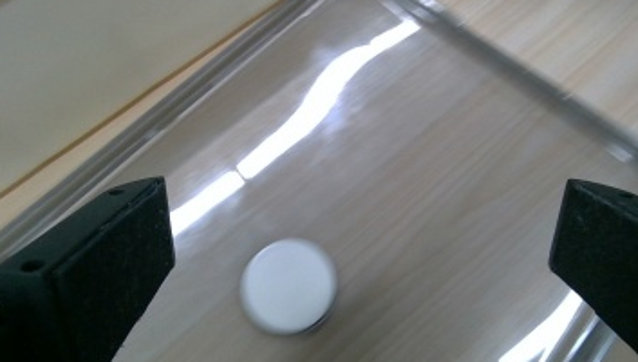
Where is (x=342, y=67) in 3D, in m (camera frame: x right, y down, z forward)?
(0.012, -0.056, 0.196)

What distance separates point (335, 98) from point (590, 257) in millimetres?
133

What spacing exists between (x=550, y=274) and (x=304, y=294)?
3.91 inches

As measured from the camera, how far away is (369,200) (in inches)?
6.69

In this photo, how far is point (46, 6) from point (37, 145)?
66 millimetres

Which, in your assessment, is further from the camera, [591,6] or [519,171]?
[591,6]

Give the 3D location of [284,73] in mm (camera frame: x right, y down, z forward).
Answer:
(-17, -53, 196)

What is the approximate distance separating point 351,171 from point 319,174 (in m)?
0.015

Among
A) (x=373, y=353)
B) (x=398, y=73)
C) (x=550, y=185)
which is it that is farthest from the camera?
(x=398, y=73)

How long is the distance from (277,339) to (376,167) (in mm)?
83

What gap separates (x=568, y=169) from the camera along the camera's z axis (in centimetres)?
16.9

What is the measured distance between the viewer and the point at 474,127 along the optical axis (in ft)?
0.590

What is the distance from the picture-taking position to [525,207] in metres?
0.164

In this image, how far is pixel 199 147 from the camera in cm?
18.4

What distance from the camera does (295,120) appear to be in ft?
0.612

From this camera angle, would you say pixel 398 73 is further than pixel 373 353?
Yes

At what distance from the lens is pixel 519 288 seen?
5.99 inches

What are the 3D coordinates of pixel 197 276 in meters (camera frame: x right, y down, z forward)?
(-0.049, 0.039, 0.162)

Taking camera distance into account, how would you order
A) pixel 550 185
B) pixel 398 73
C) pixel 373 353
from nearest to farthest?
pixel 373 353
pixel 550 185
pixel 398 73

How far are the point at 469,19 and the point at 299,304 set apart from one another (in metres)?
0.167

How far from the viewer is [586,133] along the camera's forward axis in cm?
17.5

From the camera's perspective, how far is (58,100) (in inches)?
6.30

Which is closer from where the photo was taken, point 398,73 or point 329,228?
point 329,228
